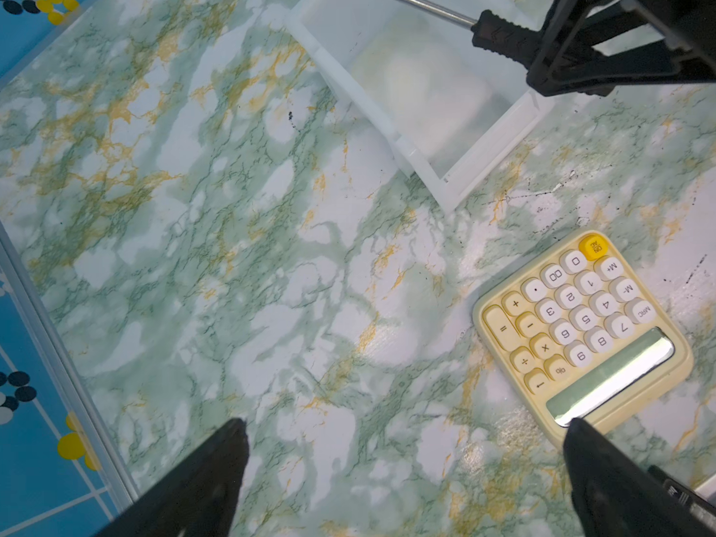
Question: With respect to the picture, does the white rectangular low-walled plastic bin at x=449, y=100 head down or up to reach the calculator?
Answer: down

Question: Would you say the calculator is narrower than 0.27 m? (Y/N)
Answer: Y

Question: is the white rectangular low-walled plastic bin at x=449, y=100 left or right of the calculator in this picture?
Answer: left

